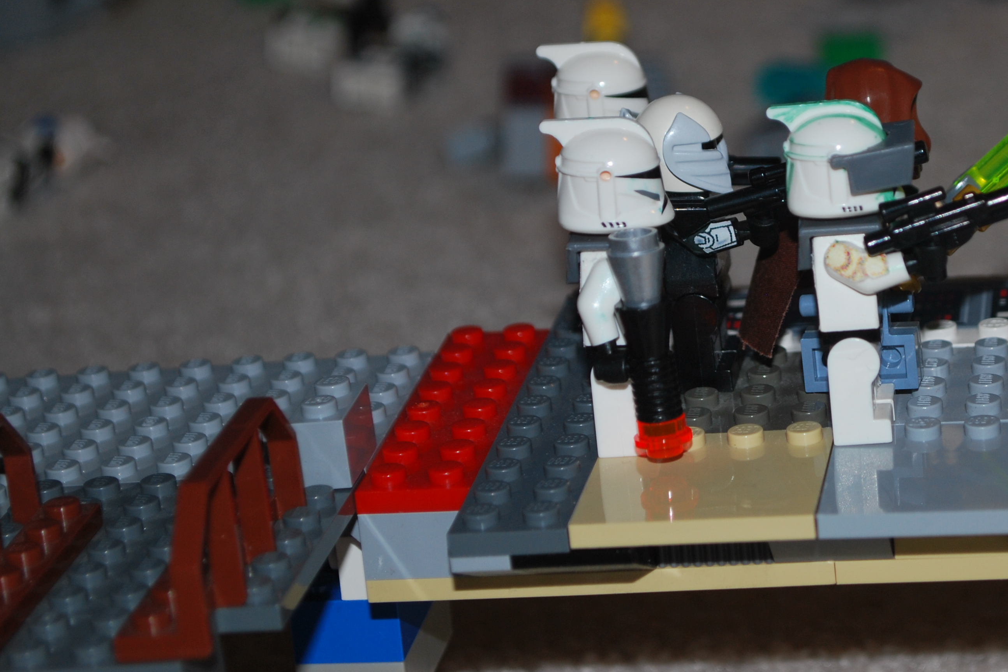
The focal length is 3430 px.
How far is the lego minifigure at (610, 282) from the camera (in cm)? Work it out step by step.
Endpoints: (599, 118), (660, 458)
Real size ≈ 4.7 cm
Size in pixels = √((660 - 599)² + (458 - 118)²) = 345 px
Depth = focal length · real size / size in pixels = 3430 · 4.7 / 345 = 46.7 cm
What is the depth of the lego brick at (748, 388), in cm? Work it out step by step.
Endpoints: (685, 404), (826, 392)
Real size ≈ 2.0 cm
Size in pixels = √((826 - 685)² + (404 - 392)²) = 142 px
Depth = focal length · real size / size in pixels = 3430 · 2.0 / 142 = 48.3 cm
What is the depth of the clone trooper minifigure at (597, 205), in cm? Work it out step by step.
Endpoints: (578, 119), (636, 453)
Real size ≈ 4.6 cm
Size in pixels = √((636 - 578)² + (453 - 119)²) = 339 px
Depth = focal length · real size / size in pixels = 3430 · 4.6 / 339 = 46.5 cm
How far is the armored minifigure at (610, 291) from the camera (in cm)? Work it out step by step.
Endpoints: (598, 118), (659, 460)
Real size ≈ 4.7 cm
Size in pixels = √((659 - 598)² + (460 - 118)²) = 347 px
Depth = focal length · real size / size in pixels = 3430 · 4.7 / 347 = 46.5 cm
